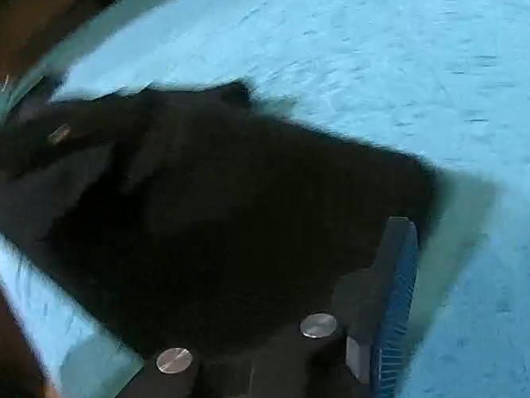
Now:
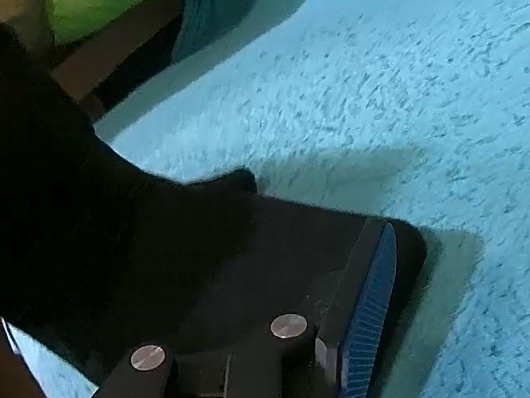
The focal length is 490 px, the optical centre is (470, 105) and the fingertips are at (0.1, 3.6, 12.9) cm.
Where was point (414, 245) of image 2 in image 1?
[429, 185]
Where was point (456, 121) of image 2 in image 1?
[477, 61]
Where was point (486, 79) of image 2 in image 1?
[511, 23]
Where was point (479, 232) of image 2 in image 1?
[496, 179]
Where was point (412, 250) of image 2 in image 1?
[426, 190]
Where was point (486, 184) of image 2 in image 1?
[506, 130]
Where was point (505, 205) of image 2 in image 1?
[524, 155]
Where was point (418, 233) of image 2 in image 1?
[431, 173]
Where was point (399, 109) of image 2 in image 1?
[417, 40]
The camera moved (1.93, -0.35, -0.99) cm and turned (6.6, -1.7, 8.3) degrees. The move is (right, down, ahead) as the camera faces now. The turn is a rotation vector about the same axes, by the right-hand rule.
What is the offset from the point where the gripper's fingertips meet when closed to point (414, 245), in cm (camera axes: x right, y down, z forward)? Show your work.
Match in image 1: (429, 185)
Lens distortion: small
Corrected for the turn = (429, 185) rotated by (-6.6, 1.7, -8.3) degrees = (459, 248)
Parallax in x = 459 - 414 = 45 px
Pixels from centre = 459 - 470 = -11 px
Depth = (focal length × move right - pixels from centre × move ahead) / parallax = (490 × 1.93 - (-11) × (-0.99)) / 45 = (945.7 - 10.89) / 45 = 934.81 / 45 = 20.8 cm
Right of the camera ≈ -2.4 cm
Down from the camera ≈ 6.1 cm
From the fingertips = (right, down, depth) - fingertips = (-2.4, 6.1, 20.8) - (0.1, 3.6, 12.9) = (-2.5, 2.5, 7.9) cm
Would the fingertips close on that exact spot? no
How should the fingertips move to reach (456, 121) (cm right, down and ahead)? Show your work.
Match in image 1: (477, 61)
Lens distortion: small
Corrected for the turn = (477, 61) rotated by (-6.6, 1.7, -8.3) degrees = (489, 116)
Parallax in x = 489 - 456 = 33 px
Pixels from centre = 489 - 470 = 19 px
Depth = (focal length × move right - pixels from centre × move ahead) / parallax = (490 × 1.93 - 19 × (-0.99)) / 33 = (945.7 - (-18.81)) / 33 = 964.51 / 33 = 29.2 cm
Right of the camera = (x - centre x) × depth / focal length = (456 - 470) × 29.2 / 490 = -0.8 cm
Down from the camera = (y - centre y) × depth / focal length = (121 - 105) × 29.2 / 490 = 1.0 cm
From the fingertips = (right, down, depth) - fingertips = (-0.8, 1.0, 29.2) - (0.1, 3.6, 12.9) = (-0.9, -2.6, 16.3) cm
Would the fingertips close on that exact spot? no
